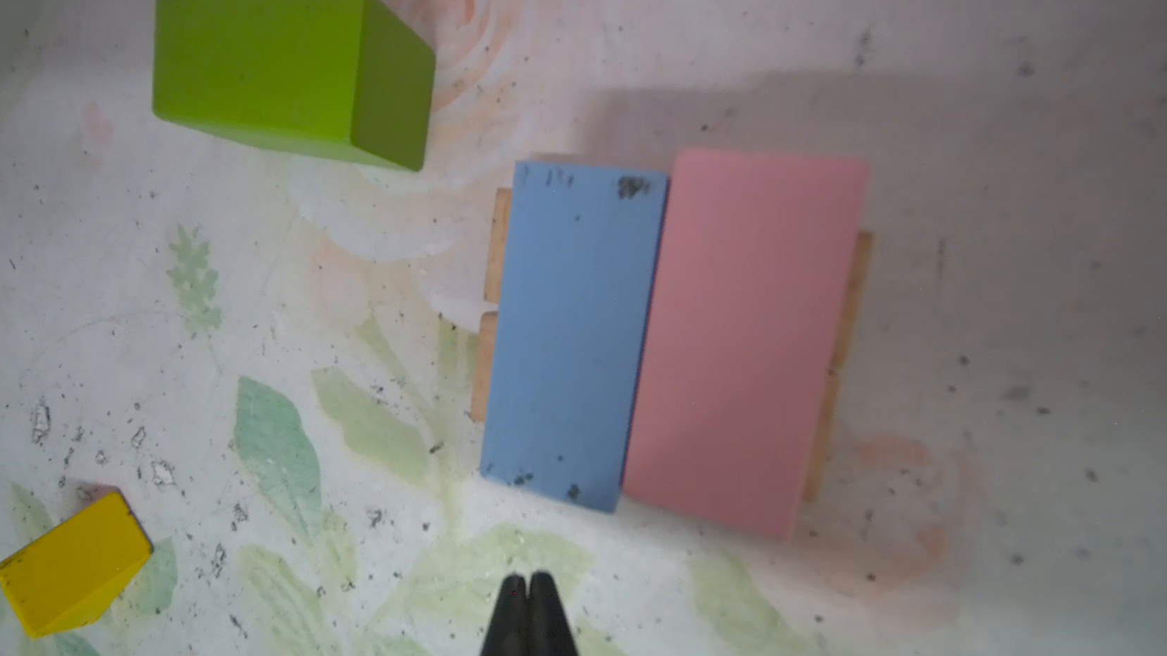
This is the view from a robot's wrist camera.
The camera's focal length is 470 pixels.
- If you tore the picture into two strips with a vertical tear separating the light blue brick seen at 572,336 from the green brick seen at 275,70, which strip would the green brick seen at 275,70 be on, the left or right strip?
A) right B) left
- B
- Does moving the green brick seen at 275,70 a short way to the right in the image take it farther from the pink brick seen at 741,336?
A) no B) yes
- A
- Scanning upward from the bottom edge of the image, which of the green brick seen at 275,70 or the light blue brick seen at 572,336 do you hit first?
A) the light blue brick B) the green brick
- A
